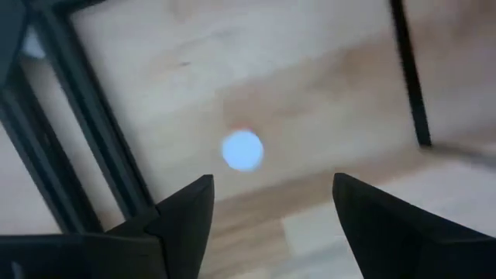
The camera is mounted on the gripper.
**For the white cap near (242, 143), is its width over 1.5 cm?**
Yes.

